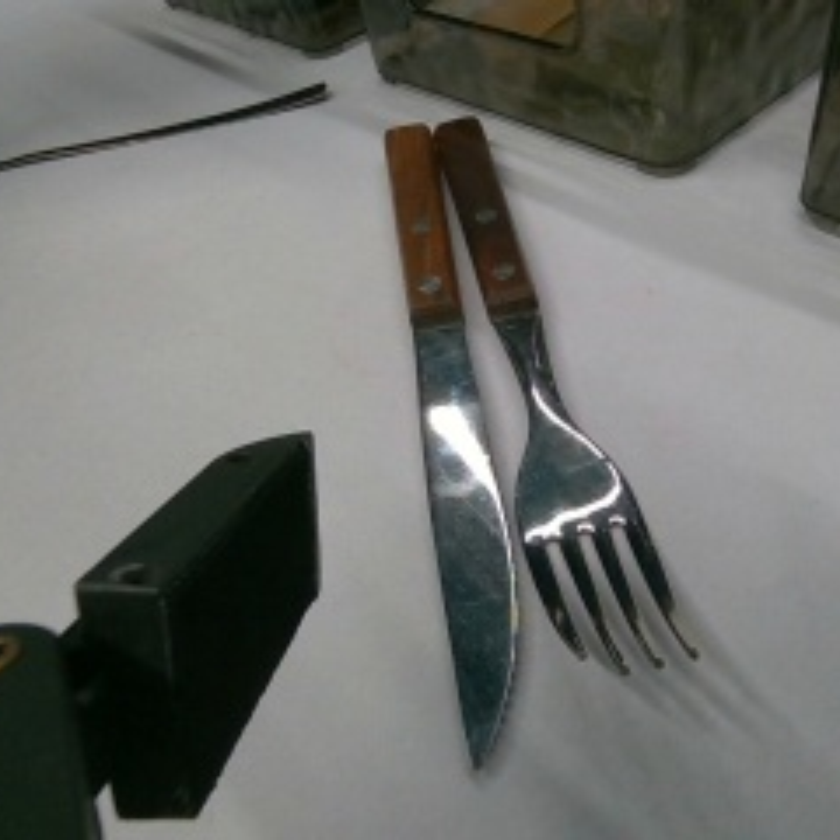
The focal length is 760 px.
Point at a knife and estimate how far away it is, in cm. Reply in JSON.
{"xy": [474, 533], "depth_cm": 15.0}
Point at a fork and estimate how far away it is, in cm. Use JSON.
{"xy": [575, 505], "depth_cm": 15.2}
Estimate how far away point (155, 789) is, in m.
0.066
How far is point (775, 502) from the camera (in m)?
0.148
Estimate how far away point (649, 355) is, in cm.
18.0
